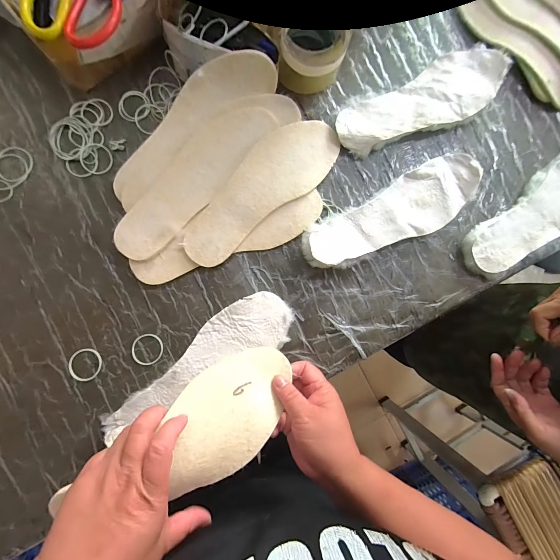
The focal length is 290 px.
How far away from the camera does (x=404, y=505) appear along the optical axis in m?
0.268

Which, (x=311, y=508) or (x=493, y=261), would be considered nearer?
(x=311, y=508)

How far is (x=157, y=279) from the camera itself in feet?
1.301

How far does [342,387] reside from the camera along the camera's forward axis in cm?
125.3

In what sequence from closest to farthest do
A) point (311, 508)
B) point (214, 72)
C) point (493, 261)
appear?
point (311, 508)
point (214, 72)
point (493, 261)

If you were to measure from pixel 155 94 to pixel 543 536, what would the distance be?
112.6cm

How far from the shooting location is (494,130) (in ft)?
1.493

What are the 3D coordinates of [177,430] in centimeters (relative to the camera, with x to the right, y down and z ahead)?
(-9.3, 13.6, 26.3)

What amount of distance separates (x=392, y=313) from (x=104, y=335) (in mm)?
406

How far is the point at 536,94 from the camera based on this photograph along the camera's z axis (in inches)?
17.74

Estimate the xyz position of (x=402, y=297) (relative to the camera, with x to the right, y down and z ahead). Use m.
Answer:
(0.181, 0.026, 0.428)

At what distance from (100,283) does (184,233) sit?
13.6 cm

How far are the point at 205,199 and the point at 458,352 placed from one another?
0.589m

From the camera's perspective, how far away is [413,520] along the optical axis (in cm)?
26.0

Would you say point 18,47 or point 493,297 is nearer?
point 18,47

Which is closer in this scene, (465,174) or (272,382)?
(272,382)

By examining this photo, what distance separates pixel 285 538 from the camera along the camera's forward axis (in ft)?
0.719

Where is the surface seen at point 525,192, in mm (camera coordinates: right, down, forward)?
(369, -131, 436)

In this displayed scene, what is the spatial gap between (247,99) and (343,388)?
1161mm

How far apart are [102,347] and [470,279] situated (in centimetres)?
53.6

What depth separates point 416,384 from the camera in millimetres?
1205

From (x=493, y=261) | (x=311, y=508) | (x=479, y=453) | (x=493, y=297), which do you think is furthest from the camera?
(x=479, y=453)

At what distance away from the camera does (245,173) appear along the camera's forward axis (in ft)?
1.315
